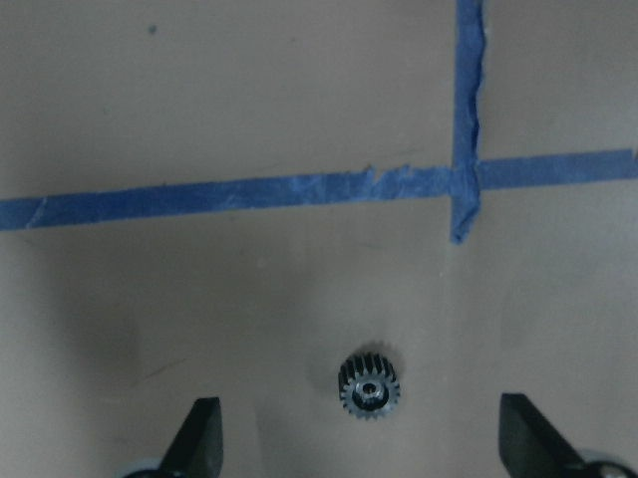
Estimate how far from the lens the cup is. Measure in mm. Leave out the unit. cup not found
